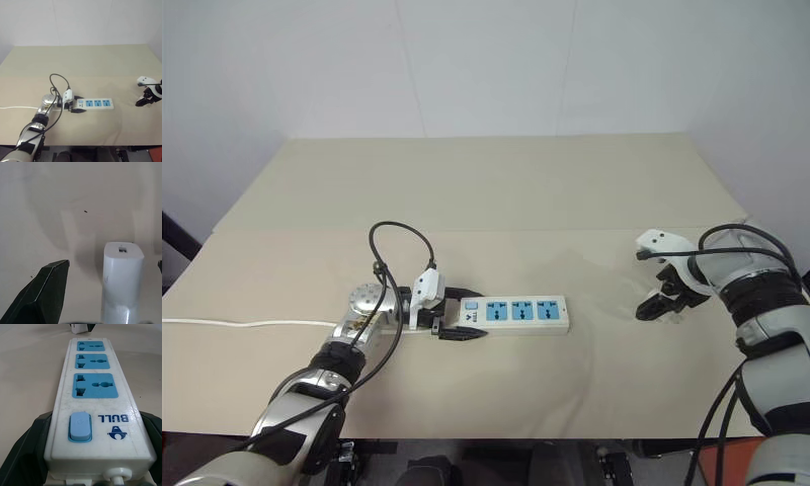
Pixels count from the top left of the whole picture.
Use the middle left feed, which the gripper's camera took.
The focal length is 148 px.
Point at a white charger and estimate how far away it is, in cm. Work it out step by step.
Location: (122, 279)
Edges: (102, 284), (139, 286)
Size in the image = √((139 − 102)² + (286 − 284)²) = 37 px
True size ≈ 2.3 cm
Depth = focal length × true size ÷ size in the image = 148 × 2.3 ÷ 37 = 9.2 cm
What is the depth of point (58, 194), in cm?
10.6
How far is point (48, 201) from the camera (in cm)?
10.7
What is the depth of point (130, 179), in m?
0.10
